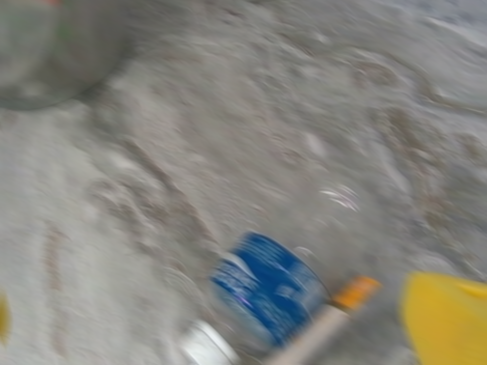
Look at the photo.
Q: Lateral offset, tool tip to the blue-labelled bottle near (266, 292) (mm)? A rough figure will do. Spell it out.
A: Forty millimetres to the right.
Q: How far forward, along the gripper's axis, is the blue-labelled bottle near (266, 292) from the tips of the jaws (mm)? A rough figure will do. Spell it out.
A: One hundred fourteen millimetres.
